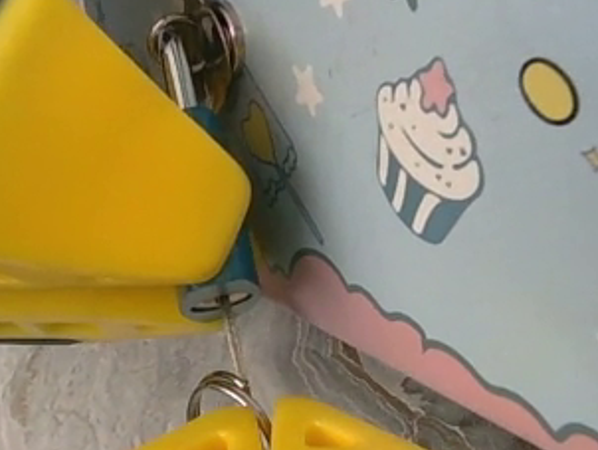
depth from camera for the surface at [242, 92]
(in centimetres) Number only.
11.4
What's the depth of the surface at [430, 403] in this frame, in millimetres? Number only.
204
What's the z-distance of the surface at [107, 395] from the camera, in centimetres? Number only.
25.0
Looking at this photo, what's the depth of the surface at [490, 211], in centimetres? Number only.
8.2
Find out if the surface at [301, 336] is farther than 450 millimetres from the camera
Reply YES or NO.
NO
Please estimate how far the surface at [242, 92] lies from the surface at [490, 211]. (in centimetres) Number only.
4.7
